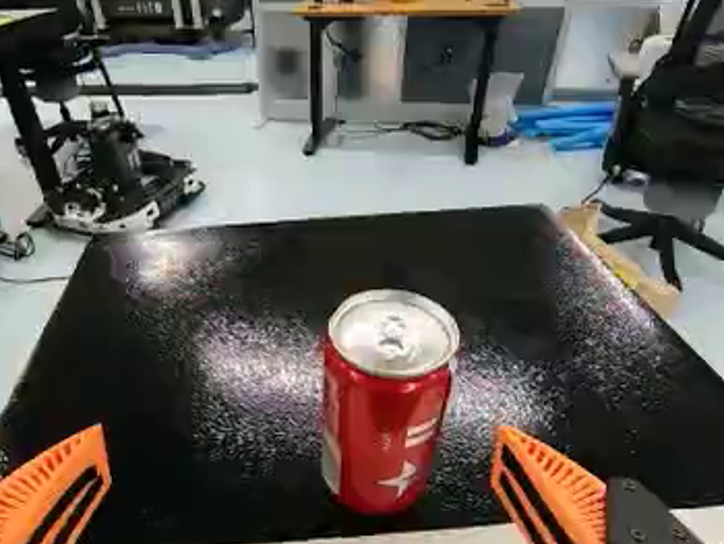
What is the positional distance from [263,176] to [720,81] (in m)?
1.841

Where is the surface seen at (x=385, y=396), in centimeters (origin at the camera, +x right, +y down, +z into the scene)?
(0.9, 4.9, 19.5)

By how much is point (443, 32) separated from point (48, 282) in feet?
7.980

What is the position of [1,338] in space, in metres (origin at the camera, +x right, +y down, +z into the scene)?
(-1.202, 0.215, 1.490)

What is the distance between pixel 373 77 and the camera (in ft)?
10.367

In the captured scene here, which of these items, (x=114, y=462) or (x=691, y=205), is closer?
(x=114, y=462)

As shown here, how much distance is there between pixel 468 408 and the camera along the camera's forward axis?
12.36 inches

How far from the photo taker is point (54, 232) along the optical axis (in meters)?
2.093

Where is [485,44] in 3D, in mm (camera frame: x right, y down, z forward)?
(585, -1106, 2689)

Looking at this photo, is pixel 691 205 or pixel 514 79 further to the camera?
pixel 514 79

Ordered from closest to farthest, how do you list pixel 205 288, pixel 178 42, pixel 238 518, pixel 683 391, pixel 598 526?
pixel 598 526
pixel 238 518
pixel 683 391
pixel 205 288
pixel 178 42

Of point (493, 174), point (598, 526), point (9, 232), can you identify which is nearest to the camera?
point (598, 526)

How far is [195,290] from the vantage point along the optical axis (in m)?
0.407

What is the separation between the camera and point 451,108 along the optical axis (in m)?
3.198

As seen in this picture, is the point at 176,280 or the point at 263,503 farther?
the point at 176,280

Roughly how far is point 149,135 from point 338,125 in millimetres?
1218

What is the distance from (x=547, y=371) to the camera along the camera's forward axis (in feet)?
1.132

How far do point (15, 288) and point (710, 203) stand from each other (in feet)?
8.196

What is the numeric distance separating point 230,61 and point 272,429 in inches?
202.36

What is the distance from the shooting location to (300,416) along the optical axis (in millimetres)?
303

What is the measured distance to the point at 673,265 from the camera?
1.862 metres

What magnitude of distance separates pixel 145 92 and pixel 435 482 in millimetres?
4440

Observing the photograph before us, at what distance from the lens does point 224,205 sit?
235.1cm
